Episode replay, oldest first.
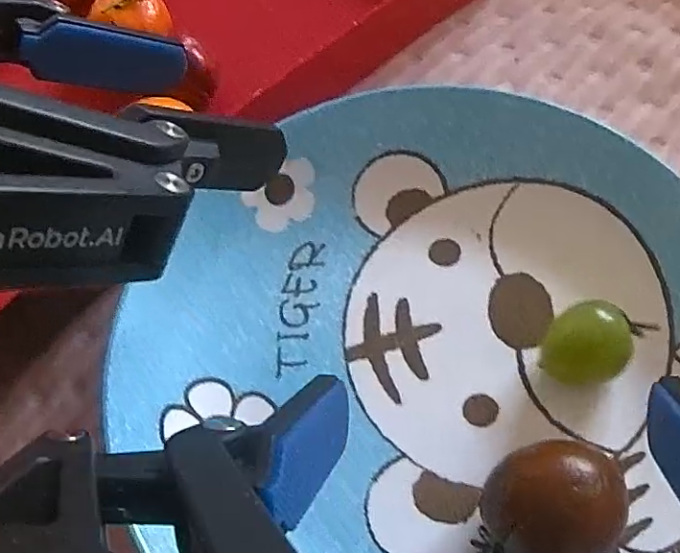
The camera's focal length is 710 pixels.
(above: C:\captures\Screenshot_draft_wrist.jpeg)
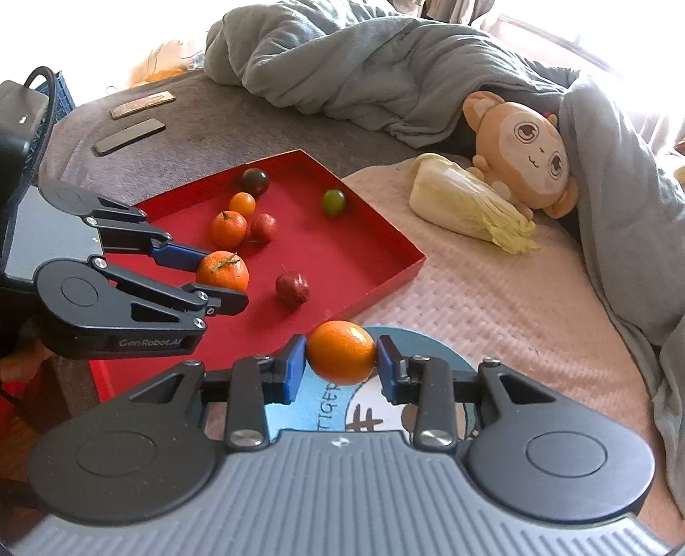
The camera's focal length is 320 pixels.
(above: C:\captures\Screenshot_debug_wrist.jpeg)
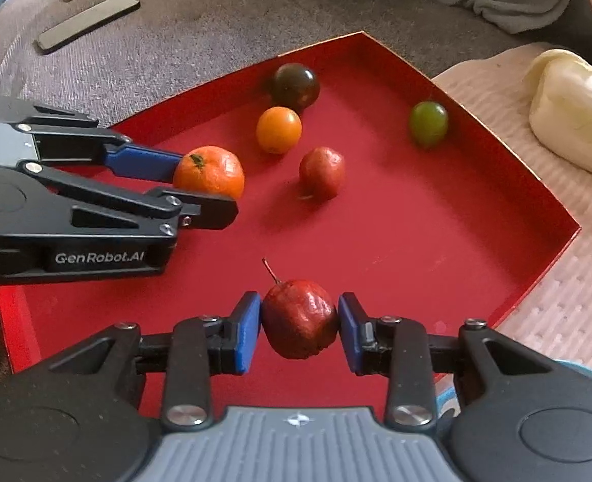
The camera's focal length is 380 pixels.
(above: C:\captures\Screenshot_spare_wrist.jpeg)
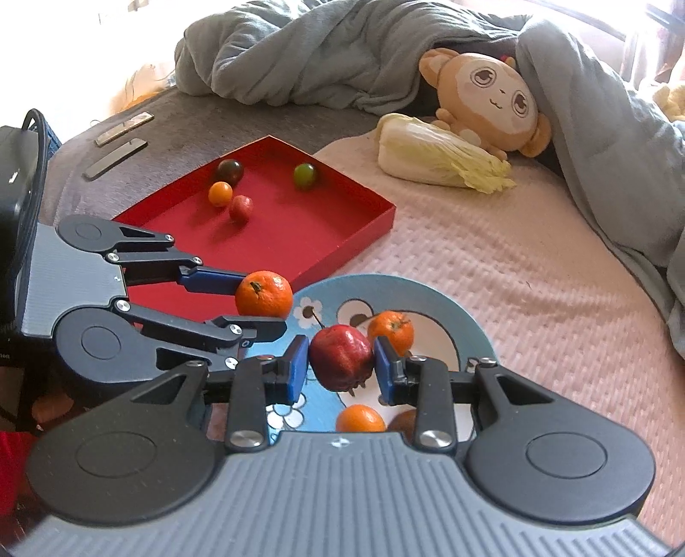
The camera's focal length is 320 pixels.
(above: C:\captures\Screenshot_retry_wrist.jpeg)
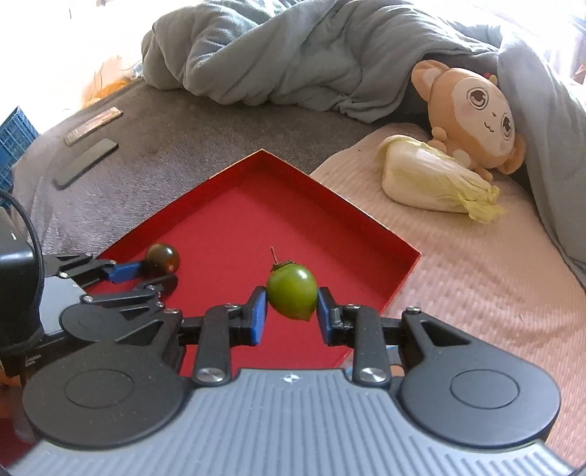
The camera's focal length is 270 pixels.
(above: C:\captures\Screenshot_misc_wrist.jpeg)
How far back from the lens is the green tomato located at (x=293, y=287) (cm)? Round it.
13 centimetres
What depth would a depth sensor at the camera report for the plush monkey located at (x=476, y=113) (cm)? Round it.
31 centimetres
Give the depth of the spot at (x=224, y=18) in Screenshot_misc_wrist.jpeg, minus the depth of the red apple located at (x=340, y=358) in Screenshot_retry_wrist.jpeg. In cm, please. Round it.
26 centimetres
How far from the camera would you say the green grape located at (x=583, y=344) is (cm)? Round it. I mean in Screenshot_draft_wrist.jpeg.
20 centimetres
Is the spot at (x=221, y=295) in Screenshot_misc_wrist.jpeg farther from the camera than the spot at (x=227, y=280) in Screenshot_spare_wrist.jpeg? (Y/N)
Y
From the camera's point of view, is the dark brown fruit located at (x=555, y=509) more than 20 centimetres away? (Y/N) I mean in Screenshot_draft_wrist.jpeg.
N
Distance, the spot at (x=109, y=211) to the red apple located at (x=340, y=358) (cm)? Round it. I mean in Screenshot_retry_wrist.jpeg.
46 centimetres
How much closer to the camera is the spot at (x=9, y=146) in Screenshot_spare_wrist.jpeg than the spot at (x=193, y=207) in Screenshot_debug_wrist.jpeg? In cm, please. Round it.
25 centimetres
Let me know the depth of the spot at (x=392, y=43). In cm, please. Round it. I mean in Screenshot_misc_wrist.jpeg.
37 centimetres
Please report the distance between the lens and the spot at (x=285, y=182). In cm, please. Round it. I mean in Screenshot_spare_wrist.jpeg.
25 centimetres
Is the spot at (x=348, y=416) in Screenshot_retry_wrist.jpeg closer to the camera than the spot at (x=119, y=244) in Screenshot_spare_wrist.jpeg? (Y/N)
N
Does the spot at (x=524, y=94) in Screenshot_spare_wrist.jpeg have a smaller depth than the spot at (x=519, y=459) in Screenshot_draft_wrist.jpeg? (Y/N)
N
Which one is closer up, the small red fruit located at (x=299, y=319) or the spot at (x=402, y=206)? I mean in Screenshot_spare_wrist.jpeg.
the small red fruit located at (x=299, y=319)
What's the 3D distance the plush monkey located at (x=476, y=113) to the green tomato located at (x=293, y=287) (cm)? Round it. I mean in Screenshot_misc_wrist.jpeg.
38 centimetres
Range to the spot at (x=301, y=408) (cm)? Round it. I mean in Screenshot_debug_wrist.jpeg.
24 centimetres
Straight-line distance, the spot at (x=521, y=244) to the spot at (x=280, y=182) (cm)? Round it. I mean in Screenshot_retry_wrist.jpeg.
31 centimetres
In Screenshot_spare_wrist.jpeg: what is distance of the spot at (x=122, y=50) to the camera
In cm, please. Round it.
35 centimetres
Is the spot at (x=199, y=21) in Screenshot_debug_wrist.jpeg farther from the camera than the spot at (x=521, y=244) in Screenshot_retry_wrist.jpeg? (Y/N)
Y
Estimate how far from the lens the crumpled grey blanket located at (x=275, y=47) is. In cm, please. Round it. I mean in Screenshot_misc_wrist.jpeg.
40 centimetres
